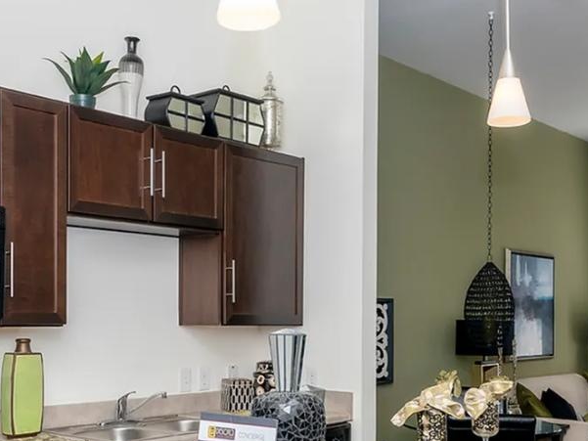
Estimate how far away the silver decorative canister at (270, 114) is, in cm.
424.6
